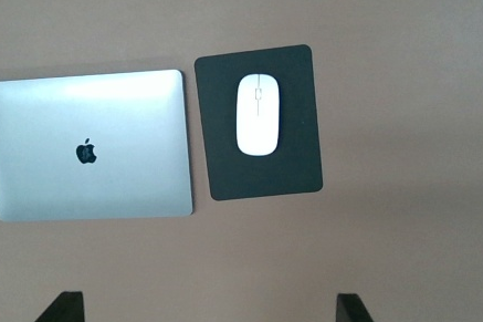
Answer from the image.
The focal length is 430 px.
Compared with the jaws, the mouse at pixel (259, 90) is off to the right.
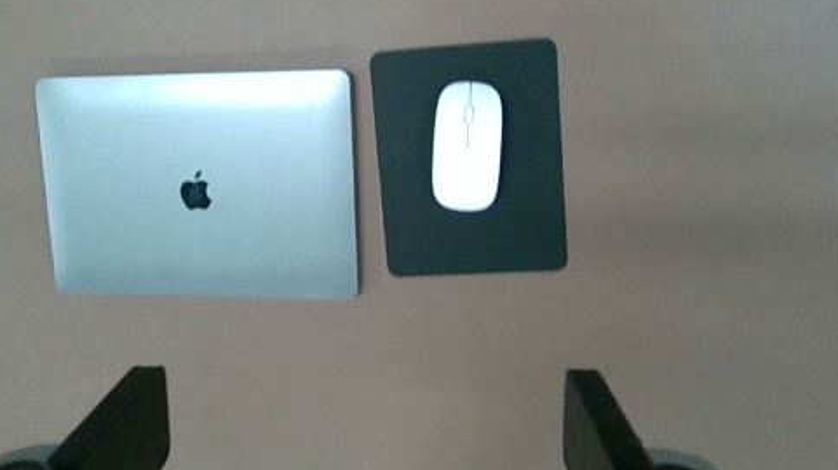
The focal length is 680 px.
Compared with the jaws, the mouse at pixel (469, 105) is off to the right.
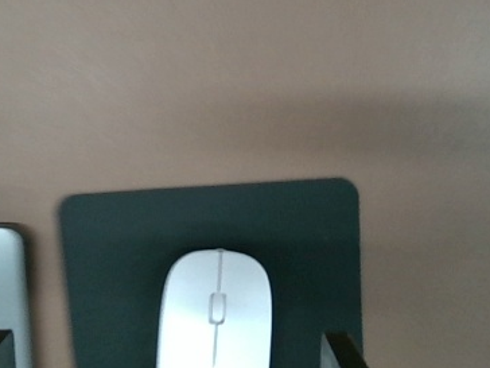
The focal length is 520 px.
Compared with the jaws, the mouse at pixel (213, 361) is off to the right.
